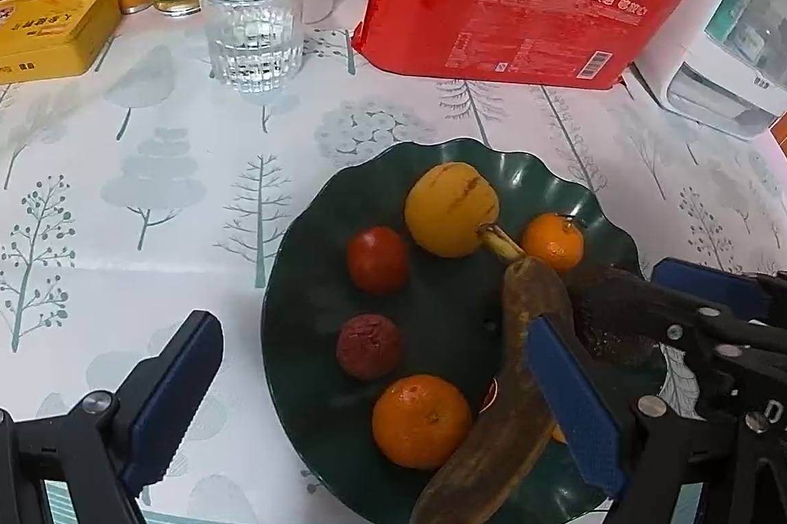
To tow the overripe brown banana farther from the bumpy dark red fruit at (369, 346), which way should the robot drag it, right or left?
right

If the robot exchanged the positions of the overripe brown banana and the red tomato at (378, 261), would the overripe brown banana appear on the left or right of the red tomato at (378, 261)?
left

